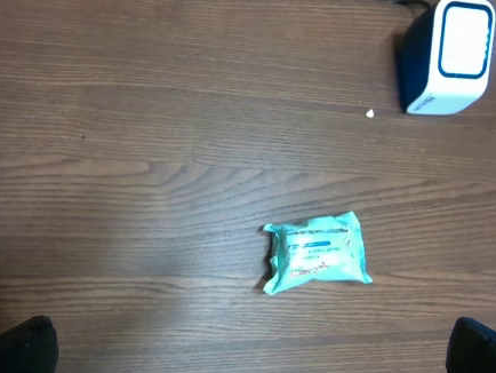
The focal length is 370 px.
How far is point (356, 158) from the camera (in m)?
0.470
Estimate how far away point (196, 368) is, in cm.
39.0
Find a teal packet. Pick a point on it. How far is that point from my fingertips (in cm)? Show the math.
Where the fingertips would meet: at (243, 338), depth ≈ 9.5 cm
Teal packet: at (319, 253), depth ≈ 39.2 cm
Forward = object depth - fingertip depth = 39.2 - 9.5 = 29.7 cm
Right of the fingertips ≈ 7.8 cm
Down from the fingertips ≈ 1.5 cm
Distance = √(forward² + right² + down²) = √(29.7² + 7.8² + 1.5²) = 30.7 cm
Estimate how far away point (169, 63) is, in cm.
43.1
